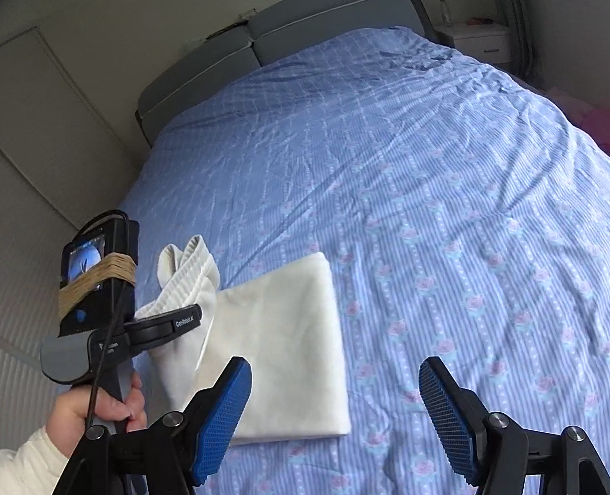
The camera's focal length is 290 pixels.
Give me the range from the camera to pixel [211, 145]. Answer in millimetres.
Estimated at 1041 millimetres.

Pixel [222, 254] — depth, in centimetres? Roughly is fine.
The depth is 57 centimetres.

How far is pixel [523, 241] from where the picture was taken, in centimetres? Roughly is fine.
Its depth is about 32 centimetres.

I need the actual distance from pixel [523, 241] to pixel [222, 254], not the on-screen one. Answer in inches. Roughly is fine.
~21 inches

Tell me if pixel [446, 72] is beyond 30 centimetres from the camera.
Yes

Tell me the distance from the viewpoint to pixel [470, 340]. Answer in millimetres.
That's 286 millimetres.

